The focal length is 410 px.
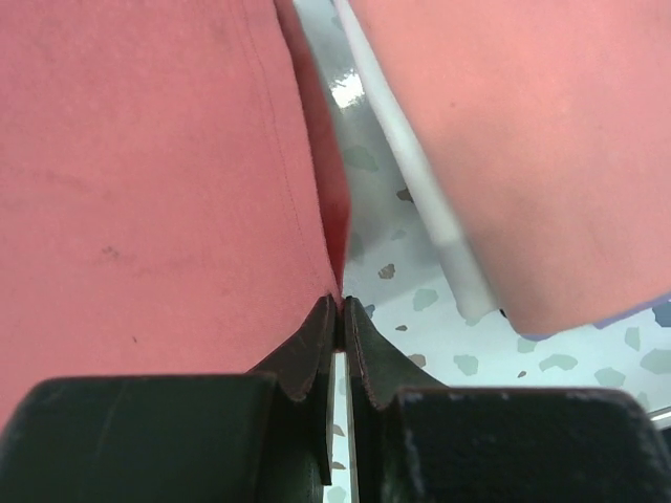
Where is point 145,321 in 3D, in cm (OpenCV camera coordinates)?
(-11.9, 3.8, 24.6)

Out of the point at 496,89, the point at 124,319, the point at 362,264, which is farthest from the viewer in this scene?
the point at 124,319

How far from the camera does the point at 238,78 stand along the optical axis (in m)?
0.198

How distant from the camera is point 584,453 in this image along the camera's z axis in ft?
0.099

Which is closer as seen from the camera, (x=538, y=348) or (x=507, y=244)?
(x=507, y=244)

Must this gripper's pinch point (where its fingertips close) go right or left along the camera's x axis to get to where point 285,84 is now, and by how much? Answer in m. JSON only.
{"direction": "left", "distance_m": 0.026}

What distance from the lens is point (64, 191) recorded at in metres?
0.232

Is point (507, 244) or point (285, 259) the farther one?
point (285, 259)

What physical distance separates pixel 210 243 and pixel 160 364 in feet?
0.291

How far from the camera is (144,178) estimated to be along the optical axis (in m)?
0.221

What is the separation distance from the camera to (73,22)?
0.207 m

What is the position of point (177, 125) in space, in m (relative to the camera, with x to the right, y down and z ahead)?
(-0.085, -0.068, 0.210)

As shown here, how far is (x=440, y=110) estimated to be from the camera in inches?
4.85

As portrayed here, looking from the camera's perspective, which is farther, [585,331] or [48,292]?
[48,292]

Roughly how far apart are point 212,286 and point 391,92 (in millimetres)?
151

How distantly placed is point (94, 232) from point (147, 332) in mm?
66

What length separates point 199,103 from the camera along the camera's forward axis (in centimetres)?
20.5

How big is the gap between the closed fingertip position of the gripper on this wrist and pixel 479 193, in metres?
0.062

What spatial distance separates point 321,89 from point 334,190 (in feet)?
0.160

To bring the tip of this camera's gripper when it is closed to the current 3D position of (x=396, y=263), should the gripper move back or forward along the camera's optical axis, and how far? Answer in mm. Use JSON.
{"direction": "forward", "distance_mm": 72}

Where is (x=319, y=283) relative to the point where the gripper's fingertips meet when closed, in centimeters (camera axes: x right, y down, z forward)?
(-1.2, -0.4, 7.1)

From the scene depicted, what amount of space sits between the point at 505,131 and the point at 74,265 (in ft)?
0.809

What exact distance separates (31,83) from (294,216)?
0.159 metres

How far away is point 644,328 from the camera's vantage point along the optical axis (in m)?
0.211

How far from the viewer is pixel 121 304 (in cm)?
24.6

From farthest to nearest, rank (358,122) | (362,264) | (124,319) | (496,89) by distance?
(124,319)
(362,264)
(358,122)
(496,89)

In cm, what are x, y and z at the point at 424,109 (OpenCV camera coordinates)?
(2.5, -4.6, 12.6)
